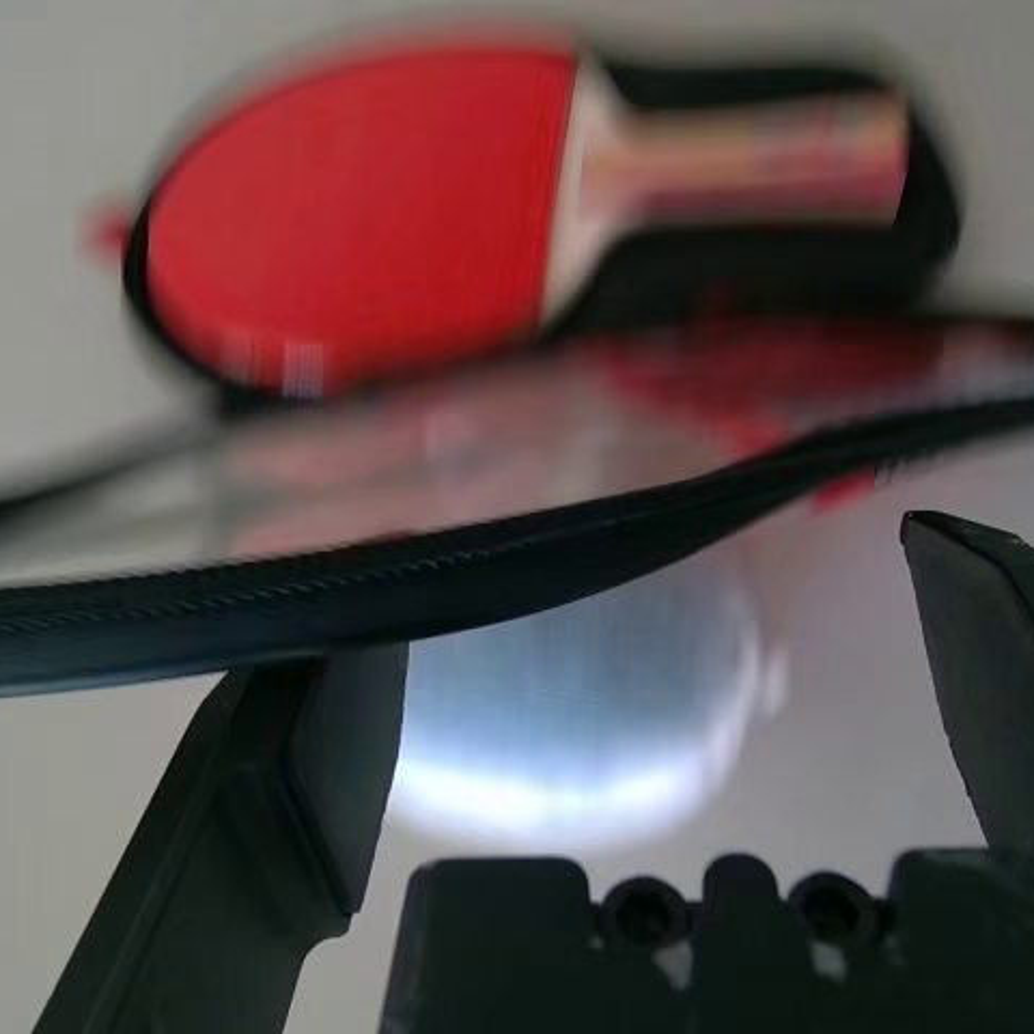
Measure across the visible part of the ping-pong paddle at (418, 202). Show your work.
True size ≈ 25.8 cm
Endpoints: (129, 280), (823, 93)
Size in the image = √((823 − 129)² + (280 − 93)²) = 719 px
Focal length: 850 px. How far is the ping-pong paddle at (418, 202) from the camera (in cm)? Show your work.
Distance from the camera = focal length × true size ÷ size in the image = 850 × 25.8 ÷ 719 = 30.5 cm
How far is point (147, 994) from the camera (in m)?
0.061
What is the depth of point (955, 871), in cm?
6.3
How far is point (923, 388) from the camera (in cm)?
24.6
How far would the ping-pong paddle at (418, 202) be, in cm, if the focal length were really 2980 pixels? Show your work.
Distance from the camera = focal length × true size ÷ size in the image = 2980 × 25.8 ÷ 719 = 106.9 cm
